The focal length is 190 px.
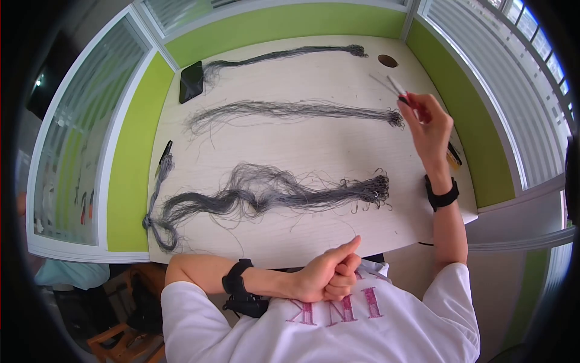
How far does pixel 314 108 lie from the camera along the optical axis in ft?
1.210

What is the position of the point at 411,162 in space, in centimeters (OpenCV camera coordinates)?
(22.8, -3.3, 32.4)

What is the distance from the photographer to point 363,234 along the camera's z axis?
30.0 cm

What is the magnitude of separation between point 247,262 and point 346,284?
0.521 ft

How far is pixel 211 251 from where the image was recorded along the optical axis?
1.021ft

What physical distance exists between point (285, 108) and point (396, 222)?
0.318 m

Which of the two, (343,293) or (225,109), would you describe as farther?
(225,109)

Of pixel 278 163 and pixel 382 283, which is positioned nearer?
pixel 382 283

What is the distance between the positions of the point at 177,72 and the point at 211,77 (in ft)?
0.586

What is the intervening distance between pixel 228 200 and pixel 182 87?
1.267 ft

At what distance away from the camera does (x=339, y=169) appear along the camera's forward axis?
1.092 feet

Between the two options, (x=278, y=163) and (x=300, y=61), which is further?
(x=300, y=61)

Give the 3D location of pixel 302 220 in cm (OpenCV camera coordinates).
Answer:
(0.7, 7.2, 31.2)

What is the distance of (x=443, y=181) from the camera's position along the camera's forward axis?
21.8 centimetres

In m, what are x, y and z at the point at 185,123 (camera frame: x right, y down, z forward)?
(-0.282, -0.137, 0.386)

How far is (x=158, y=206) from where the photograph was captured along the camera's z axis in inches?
13.19

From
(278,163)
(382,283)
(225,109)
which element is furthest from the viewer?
(225,109)

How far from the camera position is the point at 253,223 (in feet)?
1.046

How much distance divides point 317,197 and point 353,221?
3.05 inches

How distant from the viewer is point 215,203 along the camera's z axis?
1.085 ft

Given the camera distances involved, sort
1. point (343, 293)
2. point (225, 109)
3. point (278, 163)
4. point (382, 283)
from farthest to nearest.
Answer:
point (225, 109) > point (278, 163) > point (382, 283) > point (343, 293)

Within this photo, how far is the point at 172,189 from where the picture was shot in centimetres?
34.6

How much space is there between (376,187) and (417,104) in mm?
161
